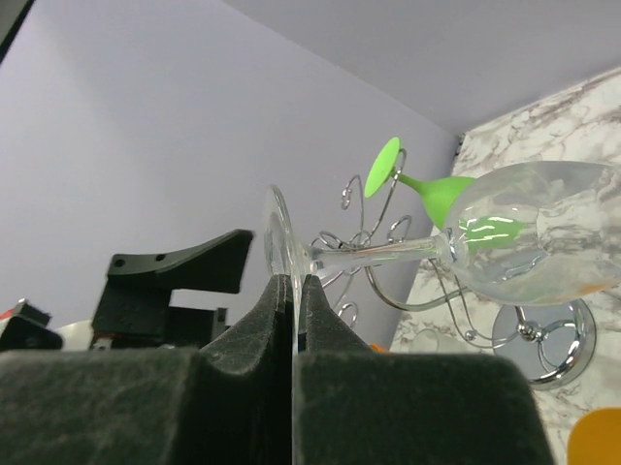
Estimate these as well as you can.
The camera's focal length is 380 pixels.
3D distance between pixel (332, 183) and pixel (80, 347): 66.6 cm
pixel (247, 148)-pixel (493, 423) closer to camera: pixel (493, 423)
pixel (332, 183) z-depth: 87.3 cm
